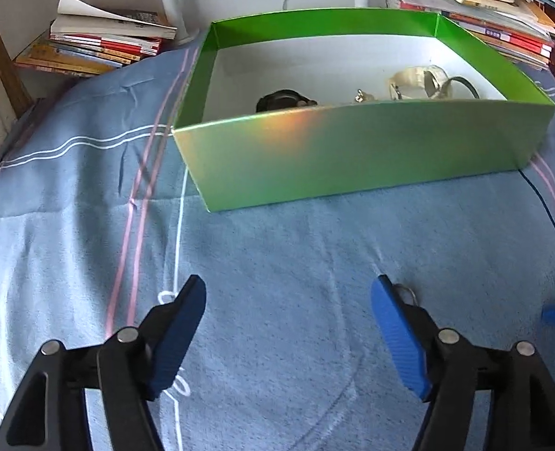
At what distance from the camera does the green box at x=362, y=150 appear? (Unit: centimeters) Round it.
16 cm
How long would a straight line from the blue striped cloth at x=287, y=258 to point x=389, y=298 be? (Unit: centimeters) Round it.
8 cm
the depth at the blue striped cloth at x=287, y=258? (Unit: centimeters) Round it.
17 cm
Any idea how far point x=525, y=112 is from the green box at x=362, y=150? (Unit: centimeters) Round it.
13 cm
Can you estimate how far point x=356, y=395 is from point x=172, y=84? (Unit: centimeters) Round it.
37 cm
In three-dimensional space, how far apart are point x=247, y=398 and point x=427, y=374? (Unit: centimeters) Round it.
10 cm
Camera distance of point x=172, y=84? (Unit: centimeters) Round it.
32 cm
